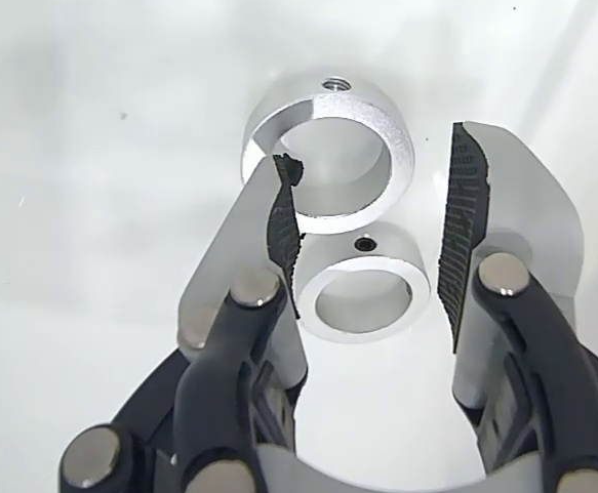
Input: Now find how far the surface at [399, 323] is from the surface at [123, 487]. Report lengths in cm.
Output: 13.7 cm
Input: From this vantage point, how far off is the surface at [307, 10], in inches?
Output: The depth is 4.9 in.
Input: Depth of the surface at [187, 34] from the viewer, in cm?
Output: The surface at [187, 34] sits about 13.1 cm away.
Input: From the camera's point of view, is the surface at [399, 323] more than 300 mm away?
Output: nope
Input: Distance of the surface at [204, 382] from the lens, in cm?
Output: The camera is 8.0 cm from the surface at [204, 382].
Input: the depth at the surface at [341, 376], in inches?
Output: Maybe 9.8 in.
